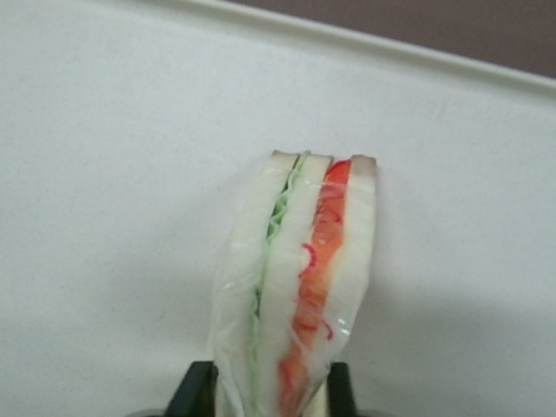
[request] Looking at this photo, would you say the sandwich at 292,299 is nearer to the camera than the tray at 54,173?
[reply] yes
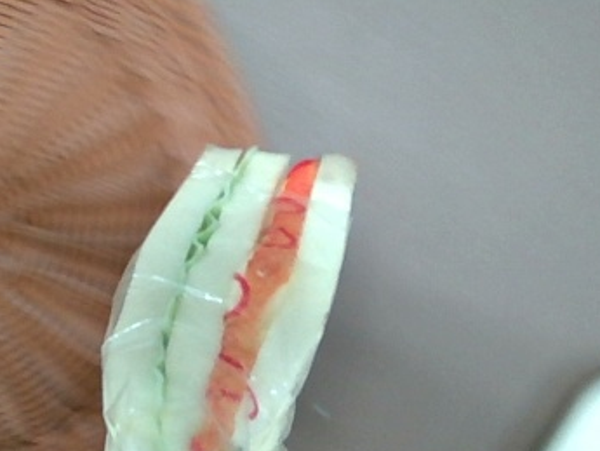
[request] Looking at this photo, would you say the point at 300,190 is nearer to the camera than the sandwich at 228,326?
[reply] no
